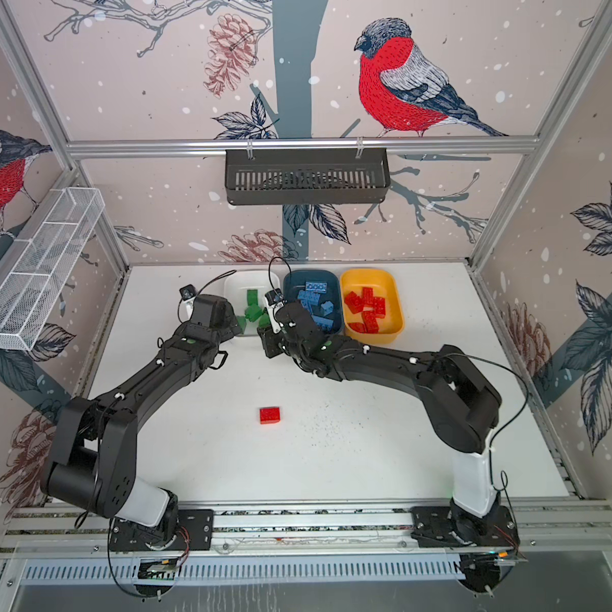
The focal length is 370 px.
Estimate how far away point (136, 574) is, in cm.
70.6
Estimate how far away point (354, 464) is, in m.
0.839
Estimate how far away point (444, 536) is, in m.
0.733
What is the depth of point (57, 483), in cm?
44.7
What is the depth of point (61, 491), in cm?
44.1
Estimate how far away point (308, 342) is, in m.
0.721
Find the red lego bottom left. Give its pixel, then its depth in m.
(269, 415), 0.893 m
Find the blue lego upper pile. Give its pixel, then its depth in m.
(322, 287), 1.152 m
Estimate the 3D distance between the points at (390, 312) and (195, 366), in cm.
66.6
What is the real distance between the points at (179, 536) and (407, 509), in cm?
47.0
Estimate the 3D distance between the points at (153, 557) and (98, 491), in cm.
40.4
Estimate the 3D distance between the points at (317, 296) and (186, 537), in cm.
68.1
